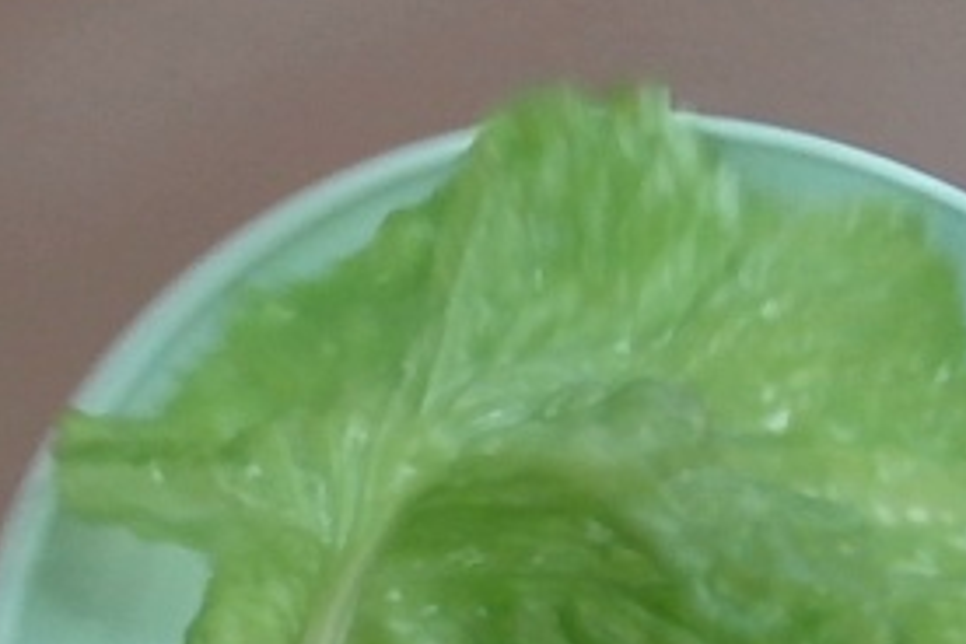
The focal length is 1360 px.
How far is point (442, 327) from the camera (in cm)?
18.6
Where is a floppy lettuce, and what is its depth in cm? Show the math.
Location: (607, 470)
Opposite edges: (192, 623), (960, 299)
Size in pixels = √((960 − 192)² + (623 − 299)²) = 834 px
Real size ≈ 11.5 cm
Distance = focal length × real size ÷ size in pixels = 1360 × 11.5 ÷ 834 = 18.8 cm
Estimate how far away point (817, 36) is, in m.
0.258
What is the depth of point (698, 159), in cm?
19.3
